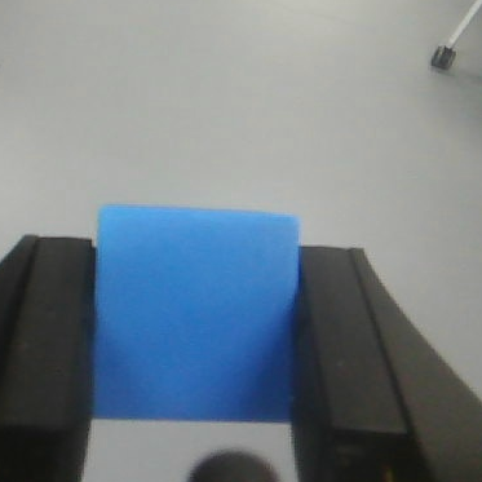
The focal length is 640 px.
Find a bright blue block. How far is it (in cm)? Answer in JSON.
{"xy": [197, 283], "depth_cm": 10.8}
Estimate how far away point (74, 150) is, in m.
1.33
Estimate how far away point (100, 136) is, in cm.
137.4
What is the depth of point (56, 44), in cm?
154.3
